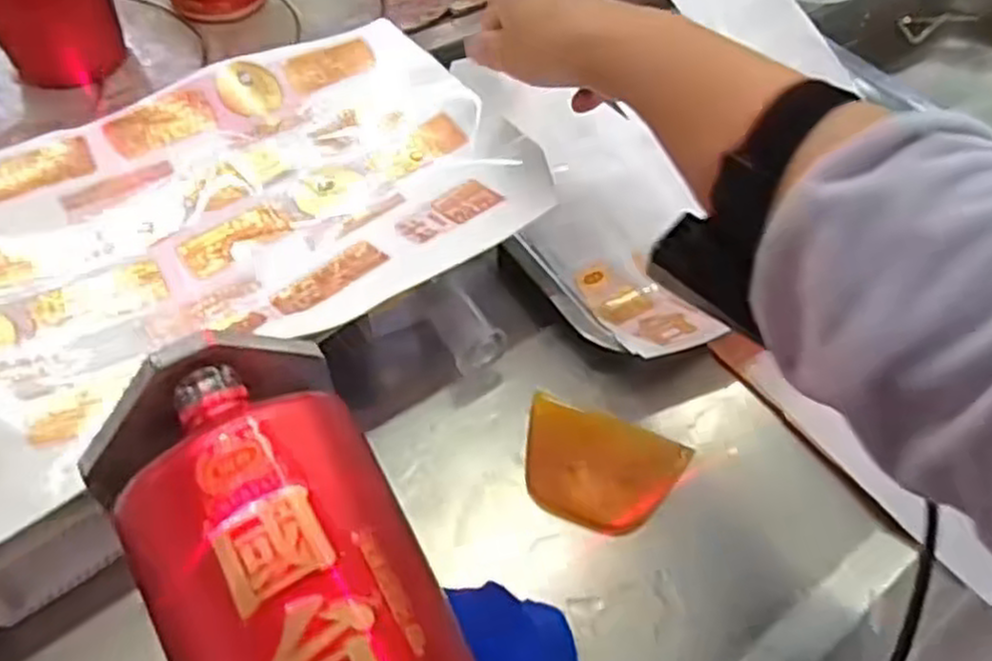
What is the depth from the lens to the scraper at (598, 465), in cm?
39.8
